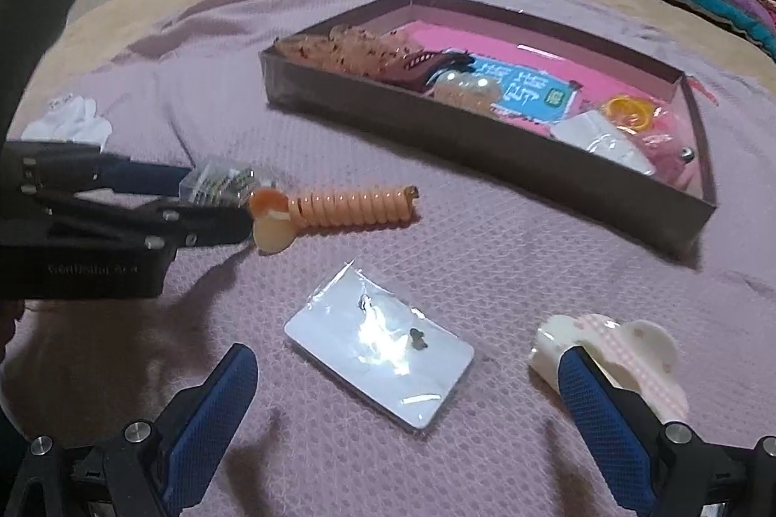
What size is the white card near (370, 338) along its longest edge in centimeters? Answer in JSON. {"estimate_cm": 6.5}
What is the depth value of the white card near (370, 338) in centimeters? Answer in JSON. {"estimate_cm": 14.5}
